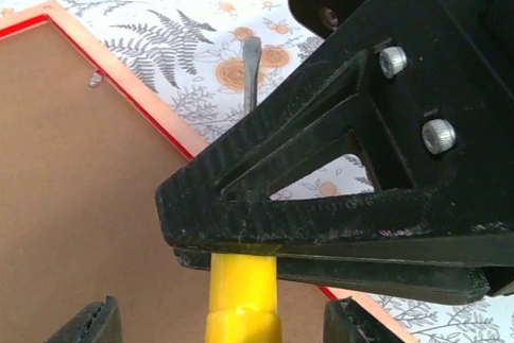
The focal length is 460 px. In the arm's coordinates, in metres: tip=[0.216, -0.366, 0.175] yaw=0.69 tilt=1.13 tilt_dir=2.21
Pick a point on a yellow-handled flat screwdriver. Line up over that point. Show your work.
Yellow-handled flat screwdriver: at (241, 331)
Where the gripper would land: (222, 326)
Error right in the picture ≈ 0.004 m
Error up in the picture ≈ -0.002 m
Picture right, in the arm's axes = (cos(yaw), sin(yaw)) = (cos(0.69), sin(0.69)) = (0.771, 0.637)
Picture up, in the arm's axes = (-sin(yaw), cos(yaw)) = (-0.637, 0.771)
Move = error right * picture right + error up * picture up = 0.004 * (0.771, 0.637) + (-0.002) * (-0.637, 0.771) = (0.004, 0.001) m
Target = tip + move = (0.216, -0.366) + (0.004, 0.001) = (0.220, -0.365) m
Distance to move = sqrt(0.004^2 + 0.001^2) = 0.004 m
Already lined up (within 0.02 m)? 0.004 < 0.02, so yes
